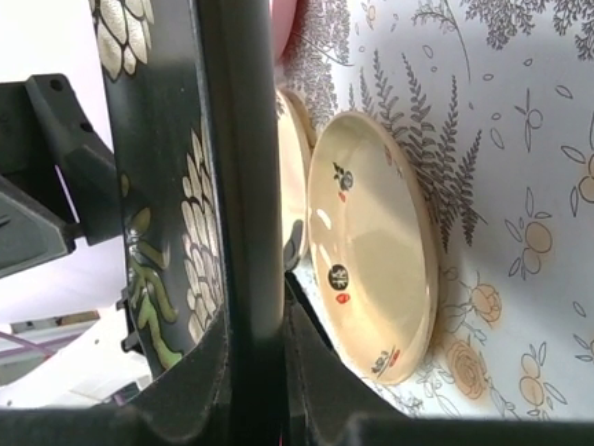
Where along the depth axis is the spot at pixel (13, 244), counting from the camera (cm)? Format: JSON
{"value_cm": 23.1}
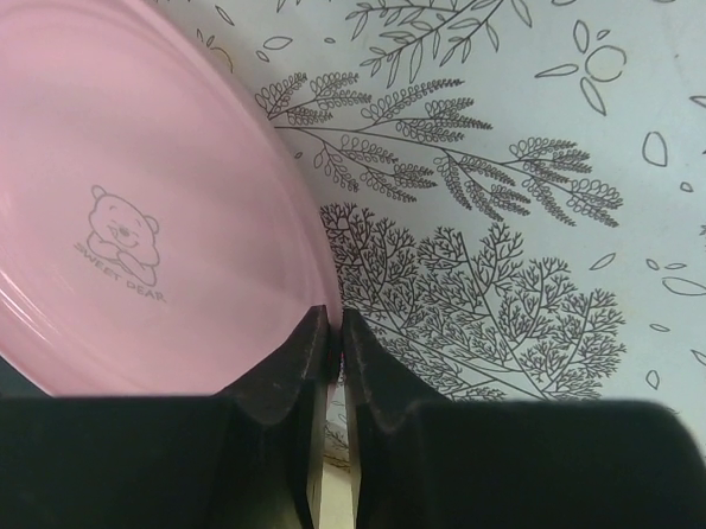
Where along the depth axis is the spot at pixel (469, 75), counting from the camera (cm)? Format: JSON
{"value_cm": 11.9}
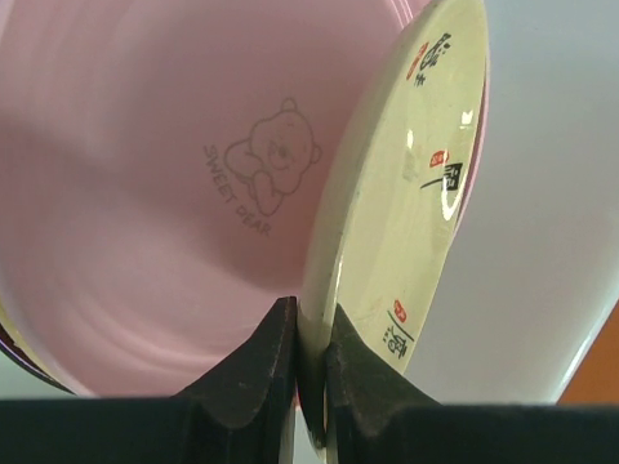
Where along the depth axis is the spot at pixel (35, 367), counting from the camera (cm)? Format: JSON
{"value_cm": 13.8}
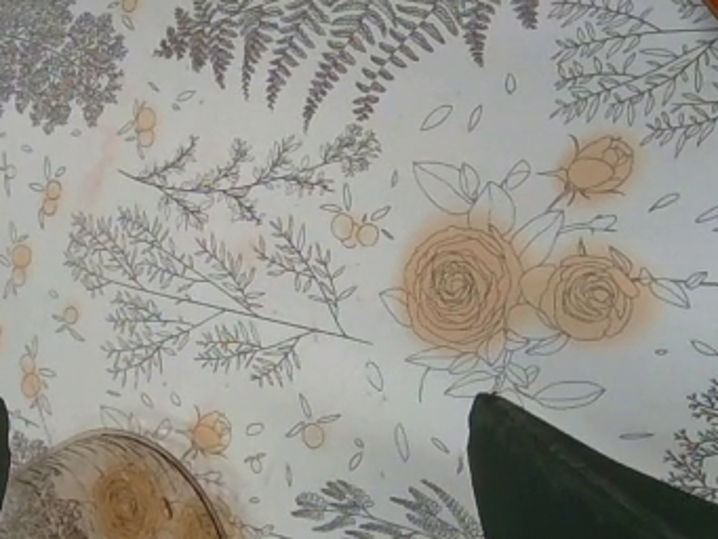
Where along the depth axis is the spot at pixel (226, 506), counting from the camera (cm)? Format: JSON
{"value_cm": 31.7}
